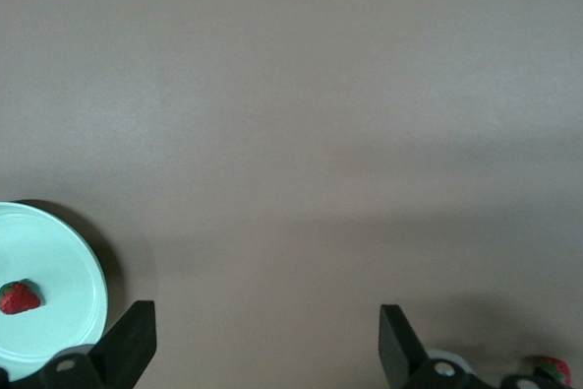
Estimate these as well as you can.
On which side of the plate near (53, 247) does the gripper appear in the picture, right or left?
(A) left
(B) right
B
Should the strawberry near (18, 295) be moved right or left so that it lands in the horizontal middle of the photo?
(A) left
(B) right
B
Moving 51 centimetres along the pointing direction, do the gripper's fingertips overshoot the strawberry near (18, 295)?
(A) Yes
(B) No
A
